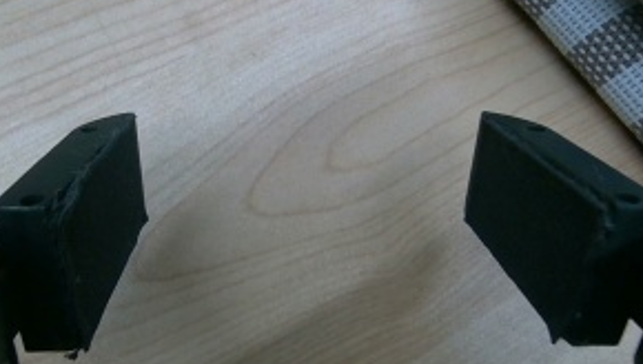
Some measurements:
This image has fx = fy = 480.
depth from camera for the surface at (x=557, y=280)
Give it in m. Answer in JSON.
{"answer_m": 0.078}
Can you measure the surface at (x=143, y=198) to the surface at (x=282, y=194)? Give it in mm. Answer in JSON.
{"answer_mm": 34}
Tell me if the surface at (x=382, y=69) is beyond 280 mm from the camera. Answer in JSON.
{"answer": false}
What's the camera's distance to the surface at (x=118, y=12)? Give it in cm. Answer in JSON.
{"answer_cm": 12.4}
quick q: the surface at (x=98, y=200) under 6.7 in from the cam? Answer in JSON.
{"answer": true}
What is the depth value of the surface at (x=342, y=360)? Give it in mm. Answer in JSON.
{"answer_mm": 105}
